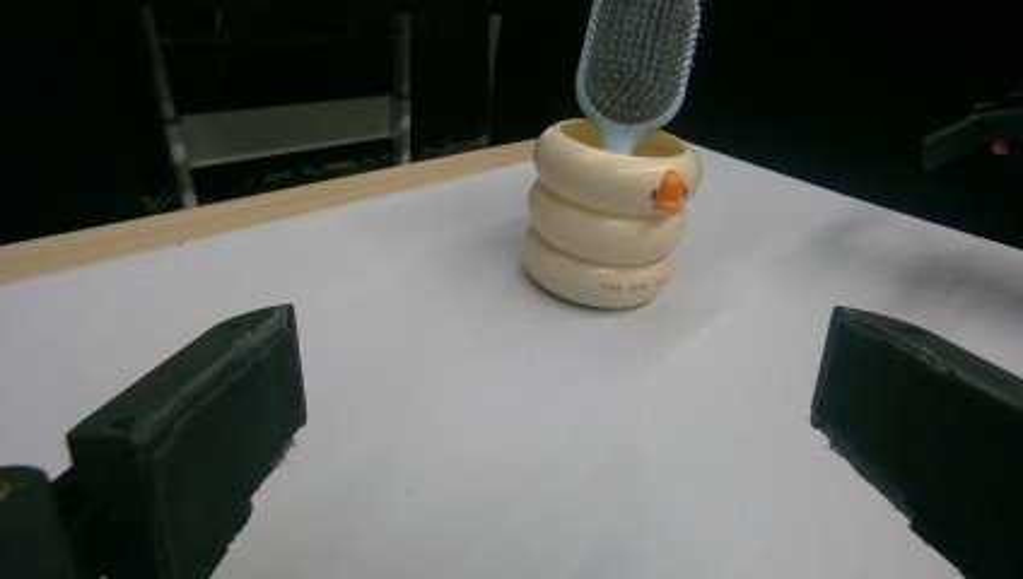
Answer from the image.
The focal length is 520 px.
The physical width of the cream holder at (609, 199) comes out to 0.10 m.
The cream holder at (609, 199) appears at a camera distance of 0.29 m.
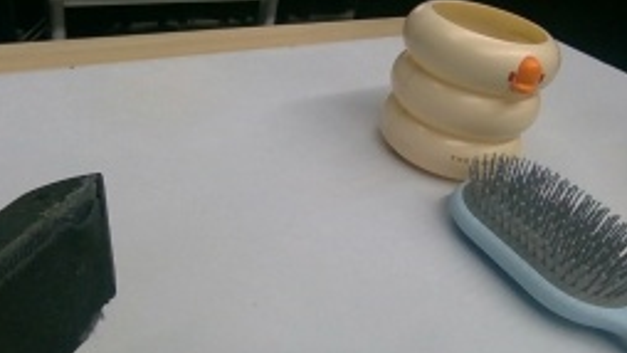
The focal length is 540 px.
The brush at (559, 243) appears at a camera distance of 0.28 m.
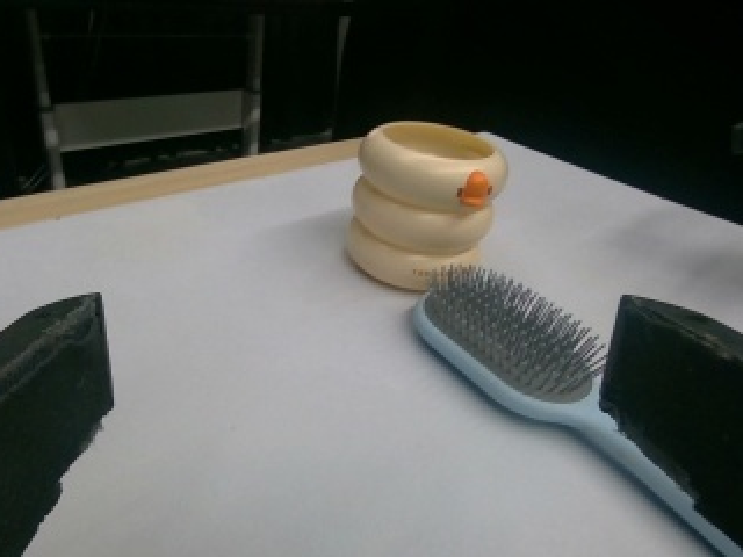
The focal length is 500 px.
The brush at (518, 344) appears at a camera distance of 0.28 m.
